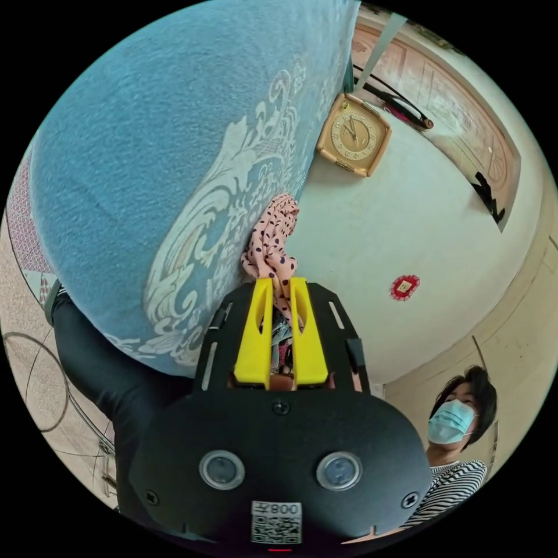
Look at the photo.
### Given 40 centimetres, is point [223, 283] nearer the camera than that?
Yes

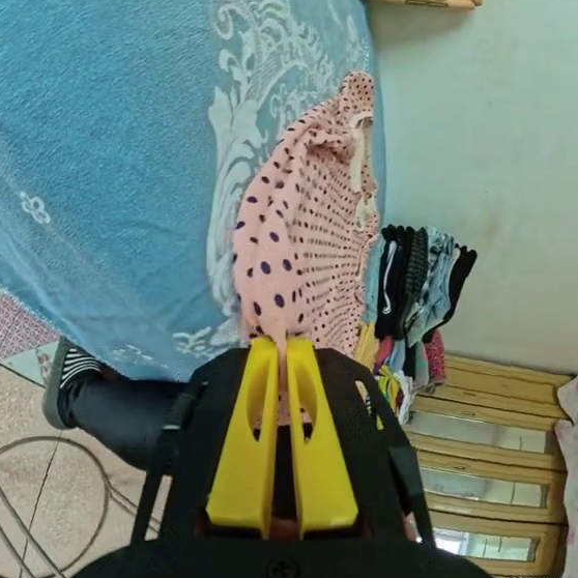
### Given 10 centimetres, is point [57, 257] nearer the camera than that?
No

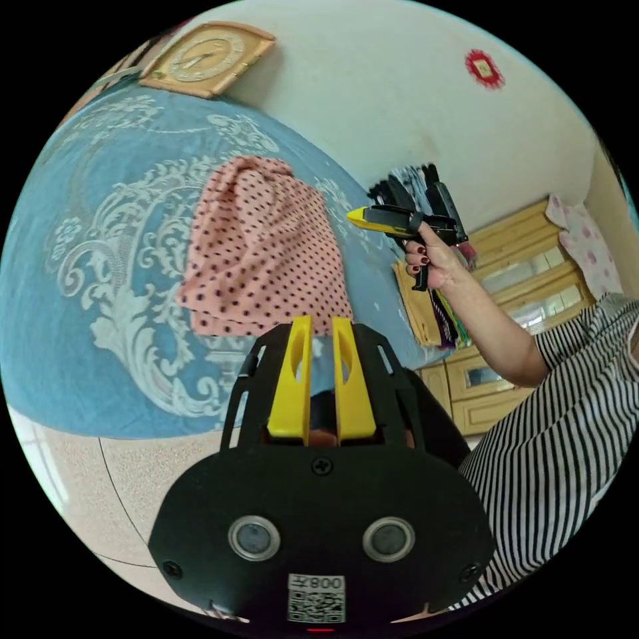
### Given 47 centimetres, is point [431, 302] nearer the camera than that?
No

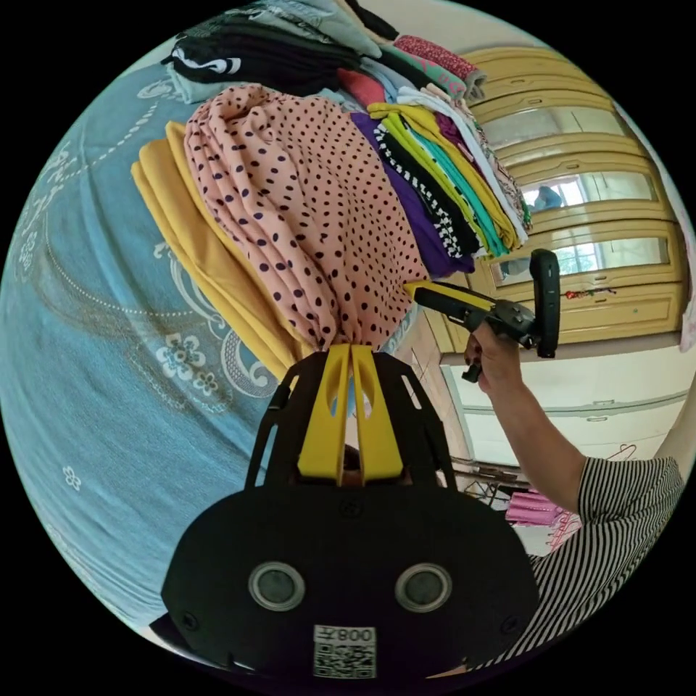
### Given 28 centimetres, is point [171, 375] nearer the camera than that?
Yes

